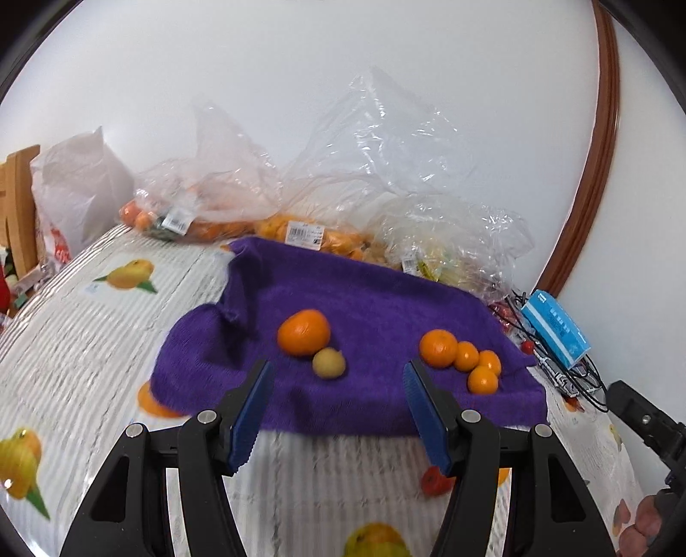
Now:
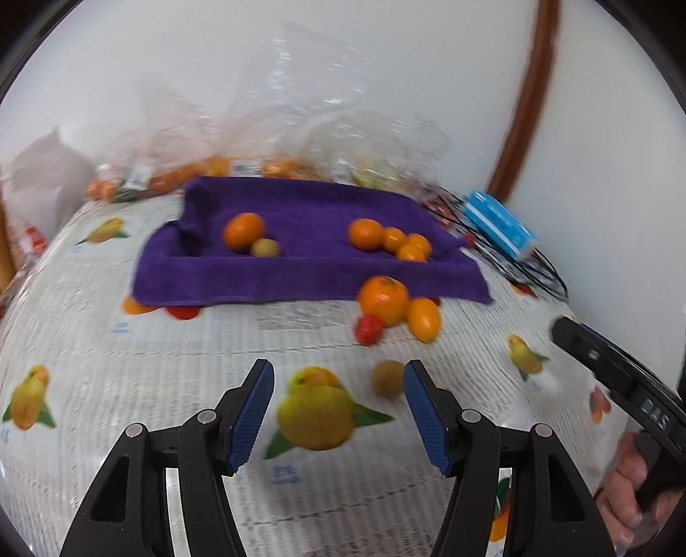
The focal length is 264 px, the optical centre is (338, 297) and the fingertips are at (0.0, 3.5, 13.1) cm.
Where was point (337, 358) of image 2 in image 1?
[400, 511]
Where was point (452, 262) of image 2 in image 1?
[519, 384]
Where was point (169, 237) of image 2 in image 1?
[207, 327]
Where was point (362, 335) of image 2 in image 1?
[431, 490]
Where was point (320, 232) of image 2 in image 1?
[387, 339]
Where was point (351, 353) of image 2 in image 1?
[415, 504]
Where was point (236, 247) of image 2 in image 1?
[291, 353]
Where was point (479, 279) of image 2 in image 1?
[543, 406]
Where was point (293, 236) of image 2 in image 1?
[357, 340]
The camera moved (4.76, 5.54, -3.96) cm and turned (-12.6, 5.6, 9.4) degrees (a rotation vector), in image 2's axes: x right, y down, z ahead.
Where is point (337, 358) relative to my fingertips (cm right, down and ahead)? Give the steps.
Match in image 1: (400, 511)
Lens distortion: too large to triangulate
Depth by eye: about 19.8 cm
Right of the camera = (x - centre x) * depth / focal length = (337 - 338) * 19.8 / 264 = -0.1 cm
Down from the camera = (y - centre y) * depth / focal length = (358 - 297) * 19.8 / 264 = 4.6 cm
Offset = (right, down, depth) - fingertips = (-0.1, 4.6, 19.8) - (0.0, 3.5, 13.1) = (-0.1, 1.1, 6.7) cm
Between the fingers? no
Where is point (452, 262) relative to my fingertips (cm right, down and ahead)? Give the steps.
Match in image 1: (519, 384)
Lens distortion: too large to triangulate
Depth by eye: about 31.2 cm
Right of the camera: about 14.4 cm
Down from the camera: about -4.6 cm
Offset = (right, down, depth) - fingertips = (14.4, -4.6, 31.2) - (0.0, 3.5, 13.1) = (14.4, -8.1, 18.1) cm
Between the fingers? no
